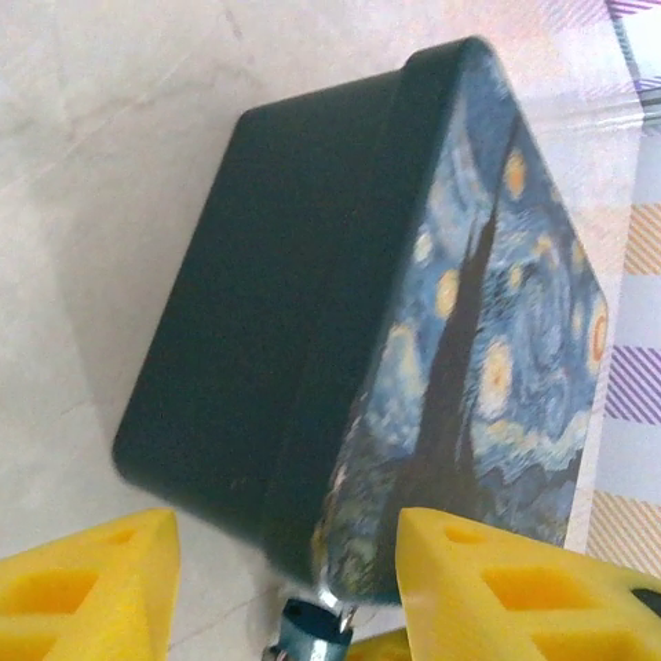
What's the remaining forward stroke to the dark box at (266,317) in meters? Approximately 0.048 m.
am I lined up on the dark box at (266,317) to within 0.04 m Yes
